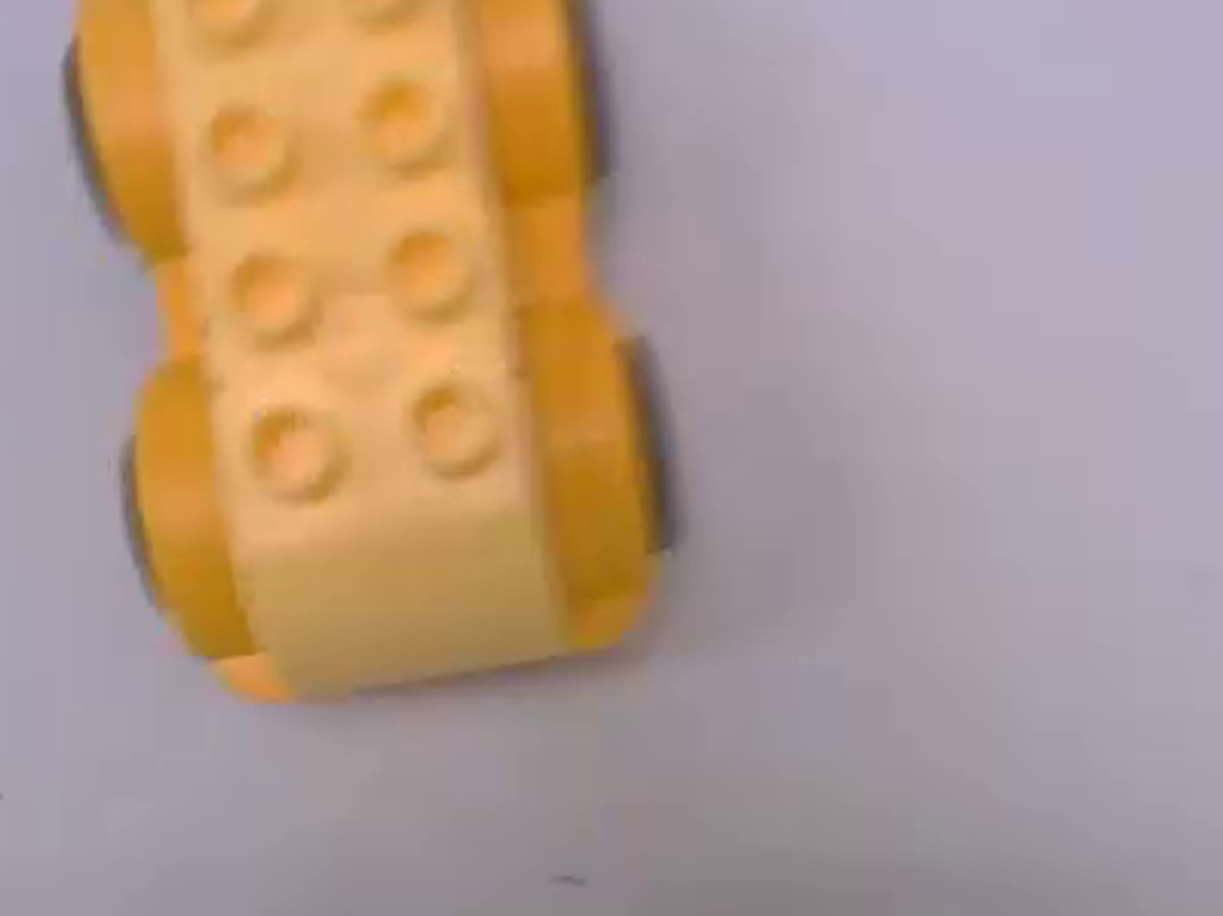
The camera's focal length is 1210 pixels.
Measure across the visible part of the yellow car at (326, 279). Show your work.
Actual size ~ 5.1 cm
Edge pixels: (157, 305), (591, 240)
Size in the image = sqrt((591 - 157)**2 + (305 - 240)**2) = 439 px
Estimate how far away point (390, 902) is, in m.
0.16
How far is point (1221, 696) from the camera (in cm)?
16.2
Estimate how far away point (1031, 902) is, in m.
0.16
